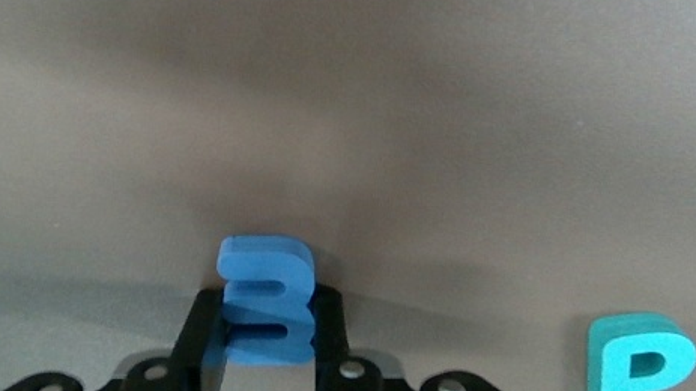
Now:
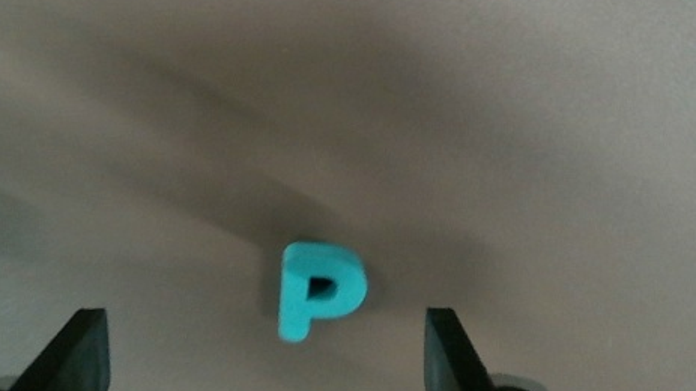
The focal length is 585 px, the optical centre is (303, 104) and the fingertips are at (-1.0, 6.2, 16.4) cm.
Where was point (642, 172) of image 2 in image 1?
out of view
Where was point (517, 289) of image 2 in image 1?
out of view
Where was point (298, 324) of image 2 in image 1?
out of view
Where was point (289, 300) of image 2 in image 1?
[610, 380]
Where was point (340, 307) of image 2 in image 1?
[667, 379]
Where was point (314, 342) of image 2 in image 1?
out of view
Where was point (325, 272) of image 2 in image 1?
[649, 346]
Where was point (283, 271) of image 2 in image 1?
[597, 351]
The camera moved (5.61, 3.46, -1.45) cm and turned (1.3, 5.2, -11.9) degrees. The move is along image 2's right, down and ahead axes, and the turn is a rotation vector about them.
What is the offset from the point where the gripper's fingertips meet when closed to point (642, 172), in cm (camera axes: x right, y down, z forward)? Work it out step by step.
In image 1: out of view, so can't triangulate
Depth: about 17.1 cm
Right of the camera = (x - centre x) * depth / focal length = (642 - 303) * 17.1 / 585 = 9.9 cm
Down from the camera = (y - centre y) * depth / focal length = (172 - 104) * 17.1 / 585 = 2.0 cm
From the fingertips = (right, down, depth) - fingertips = (9.9, 2.0, 17.1) - (-1.0, 6.2, 16.4) = (10.9, -4.2, 0.7) cm
Is that point where the fingertips would close? no
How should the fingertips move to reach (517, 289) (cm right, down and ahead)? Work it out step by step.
In image 1: out of view, so can't triangulate
Depth: about 18.5 cm
Right of the camera = (x - centre x) * depth / focal length = (517 - 303) * 18.5 / 585 = 6.8 cm
Down from the camera = (y - centre y) * depth / focal length = (289 - 104) * 18.5 / 585 = 5.9 cm
From the fingertips = (right, down, depth) - fingertips = (6.8, 5.9, 18.5) - (-1.0, 6.2, 16.4) = (7.8, -0.3, 2.1) cm
Is that point where the fingertips would close? no
